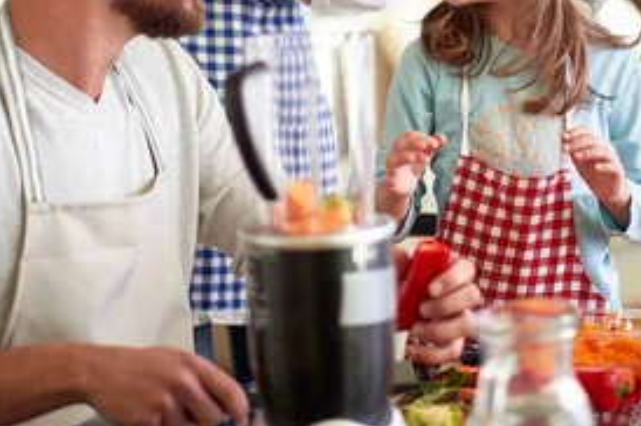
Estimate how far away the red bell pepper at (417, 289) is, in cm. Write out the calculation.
Endpoints: (447, 244), (396, 328)
Physical size ≈ 9.1 cm
Size in pixels = √((447 - 396)² + (328 - 244)²) = 98 px
Focal length ≈ 2010 px
Depth = focal length × physical size / size in pixels = 2010 × 9.1 / 98 = 186.6 cm
